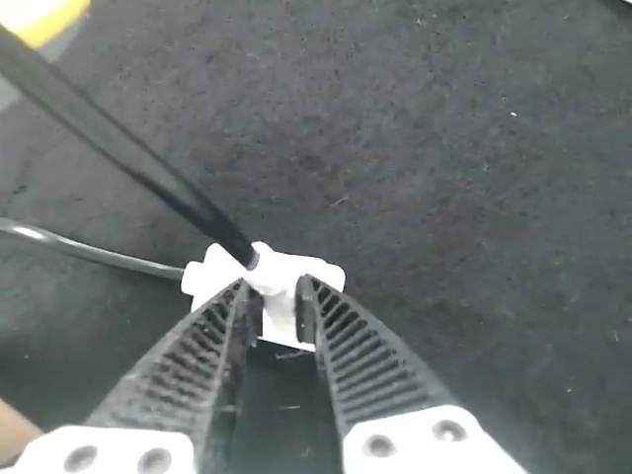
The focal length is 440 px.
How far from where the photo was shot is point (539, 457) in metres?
0.15

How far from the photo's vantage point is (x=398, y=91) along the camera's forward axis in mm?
169

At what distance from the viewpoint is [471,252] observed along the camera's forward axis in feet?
0.53

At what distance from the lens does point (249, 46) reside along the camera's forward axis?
17.5 cm

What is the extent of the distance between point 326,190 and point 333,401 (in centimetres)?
9.4

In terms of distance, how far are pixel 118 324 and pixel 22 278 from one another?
1.69 inches

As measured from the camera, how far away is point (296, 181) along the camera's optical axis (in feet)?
0.55

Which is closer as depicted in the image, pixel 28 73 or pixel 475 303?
pixel 28 73

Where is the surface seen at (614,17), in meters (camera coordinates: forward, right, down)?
(0.167, 0.109, -0.083)

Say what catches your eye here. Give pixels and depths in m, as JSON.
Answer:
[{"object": "white two-prong plug", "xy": [280, 278], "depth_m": 0.136}]

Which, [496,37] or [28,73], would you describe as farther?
[496,37]

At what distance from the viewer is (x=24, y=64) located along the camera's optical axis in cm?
6.1

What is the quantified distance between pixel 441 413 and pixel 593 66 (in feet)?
0.49

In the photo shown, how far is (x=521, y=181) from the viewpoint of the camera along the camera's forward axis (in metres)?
0.16

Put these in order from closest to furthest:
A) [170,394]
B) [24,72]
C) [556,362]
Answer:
[24,72]
[170,394]
[556,362]

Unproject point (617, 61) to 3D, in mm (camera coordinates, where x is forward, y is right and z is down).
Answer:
(165, 108, -65)

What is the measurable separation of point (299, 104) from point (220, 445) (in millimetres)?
125

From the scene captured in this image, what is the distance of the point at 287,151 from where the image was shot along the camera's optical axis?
0.555ft
